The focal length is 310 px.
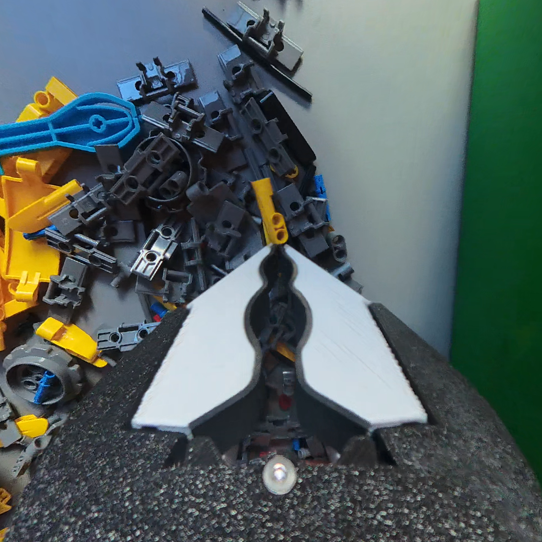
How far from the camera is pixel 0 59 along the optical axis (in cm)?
16.0

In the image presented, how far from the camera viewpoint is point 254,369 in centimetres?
7.5

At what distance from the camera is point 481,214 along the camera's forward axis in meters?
0.14

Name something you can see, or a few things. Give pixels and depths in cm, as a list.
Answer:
- grey wheel hub (41, 376): 16.8 cm

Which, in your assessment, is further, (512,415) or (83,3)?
(83,3)

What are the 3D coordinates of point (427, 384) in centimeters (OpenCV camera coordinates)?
(3.7, 2.7, 7.0)

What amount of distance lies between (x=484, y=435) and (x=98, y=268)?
0.18 m

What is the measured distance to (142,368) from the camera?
76 millimetres

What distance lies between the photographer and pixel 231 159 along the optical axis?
0.526 feet

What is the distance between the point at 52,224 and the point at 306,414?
6.36 inches

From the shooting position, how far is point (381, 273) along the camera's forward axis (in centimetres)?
17.2

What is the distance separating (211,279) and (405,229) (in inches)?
4.35

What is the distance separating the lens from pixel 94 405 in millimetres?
67

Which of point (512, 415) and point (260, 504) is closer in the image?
point (260, 504)

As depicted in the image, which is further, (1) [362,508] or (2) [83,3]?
(2) [83,3]

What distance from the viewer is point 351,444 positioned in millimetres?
58

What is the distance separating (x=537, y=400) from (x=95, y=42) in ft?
0.81

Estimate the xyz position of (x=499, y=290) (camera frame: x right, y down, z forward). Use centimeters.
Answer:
(10.0, 0.9, 12.9)
